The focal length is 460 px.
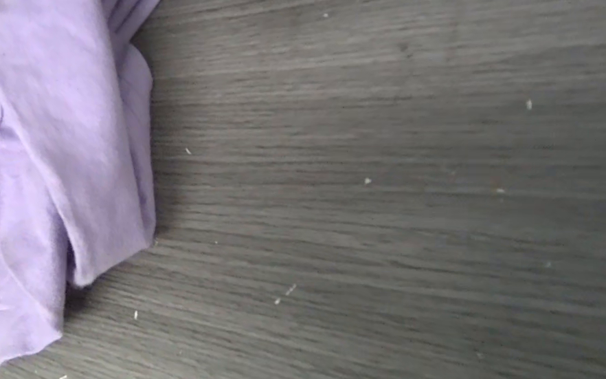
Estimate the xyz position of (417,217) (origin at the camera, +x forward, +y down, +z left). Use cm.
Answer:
(15.1, 0.8, -3.1)

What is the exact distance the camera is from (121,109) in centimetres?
15.3

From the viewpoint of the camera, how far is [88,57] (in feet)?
0.481

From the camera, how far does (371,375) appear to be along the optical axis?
144mm

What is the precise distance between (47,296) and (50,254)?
15 mm

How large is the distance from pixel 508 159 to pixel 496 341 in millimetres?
46

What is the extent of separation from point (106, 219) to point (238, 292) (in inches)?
2.04

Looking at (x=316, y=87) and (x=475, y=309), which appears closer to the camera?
(x=475, y=309)

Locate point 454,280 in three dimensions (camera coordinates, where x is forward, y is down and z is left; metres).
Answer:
(0.145, 0.024, -0.038)

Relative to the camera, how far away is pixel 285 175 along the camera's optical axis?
6.51 inches

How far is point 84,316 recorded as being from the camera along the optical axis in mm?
174

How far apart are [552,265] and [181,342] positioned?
0.360ft

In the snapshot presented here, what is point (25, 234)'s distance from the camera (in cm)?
14.9

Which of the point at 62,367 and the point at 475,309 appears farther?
the point at 62,367

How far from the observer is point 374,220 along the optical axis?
0.154m

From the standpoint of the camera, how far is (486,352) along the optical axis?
139 mm

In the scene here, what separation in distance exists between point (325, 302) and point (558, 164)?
2.72 inches

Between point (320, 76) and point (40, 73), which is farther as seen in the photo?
point (320, 76)

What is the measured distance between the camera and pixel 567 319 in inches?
5.41

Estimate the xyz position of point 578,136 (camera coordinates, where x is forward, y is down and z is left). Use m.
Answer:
(0.146, -0.012, -0.066)

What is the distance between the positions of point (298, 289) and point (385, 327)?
27mm
